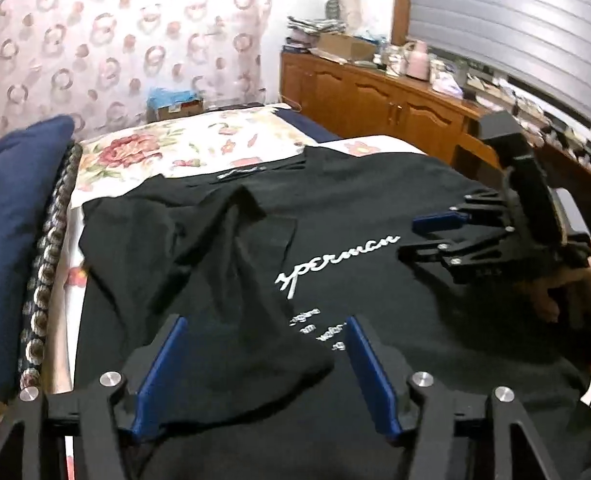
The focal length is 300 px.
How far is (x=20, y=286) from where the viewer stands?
121 mm

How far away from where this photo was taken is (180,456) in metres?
0.120

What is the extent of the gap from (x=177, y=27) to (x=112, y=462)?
2102 mm

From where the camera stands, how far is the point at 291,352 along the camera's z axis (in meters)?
0.168

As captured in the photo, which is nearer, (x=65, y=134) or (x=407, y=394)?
(x=407, y=394)

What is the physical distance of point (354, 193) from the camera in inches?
13.06

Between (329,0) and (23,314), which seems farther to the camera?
(329,0)

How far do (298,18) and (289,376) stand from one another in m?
2.267

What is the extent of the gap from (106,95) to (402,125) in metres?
1.758

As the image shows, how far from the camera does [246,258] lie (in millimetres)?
217

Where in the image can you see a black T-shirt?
[371,207]

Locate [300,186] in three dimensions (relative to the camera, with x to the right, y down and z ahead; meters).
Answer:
(0.006, -0.059, 0.331)

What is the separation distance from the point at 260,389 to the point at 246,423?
0.023 metres

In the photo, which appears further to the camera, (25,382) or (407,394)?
(25,382)

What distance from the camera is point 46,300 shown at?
0.139 metres

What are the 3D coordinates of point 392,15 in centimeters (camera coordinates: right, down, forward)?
(67.5, -145.6, 147.8)

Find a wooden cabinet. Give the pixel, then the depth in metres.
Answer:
[371, 96], 1.465 metres

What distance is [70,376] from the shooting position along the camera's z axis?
0.140 meters

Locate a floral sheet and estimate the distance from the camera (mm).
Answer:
(187, 144), 1038 mm

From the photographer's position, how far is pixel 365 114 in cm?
155.7
